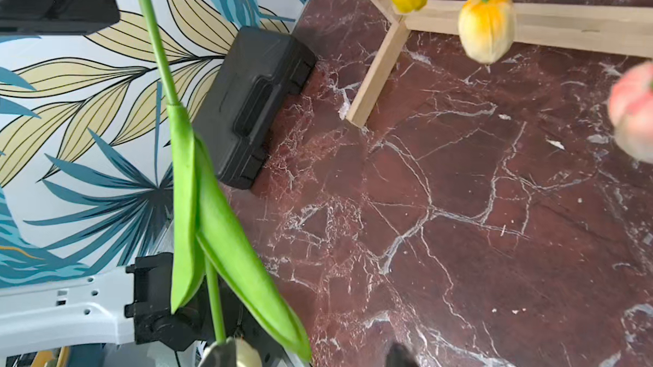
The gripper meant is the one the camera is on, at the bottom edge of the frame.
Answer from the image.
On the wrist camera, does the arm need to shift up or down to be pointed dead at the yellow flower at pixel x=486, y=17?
up
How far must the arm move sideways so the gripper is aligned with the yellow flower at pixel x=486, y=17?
right 11.7 cm
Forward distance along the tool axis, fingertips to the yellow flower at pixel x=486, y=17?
19.0 cm
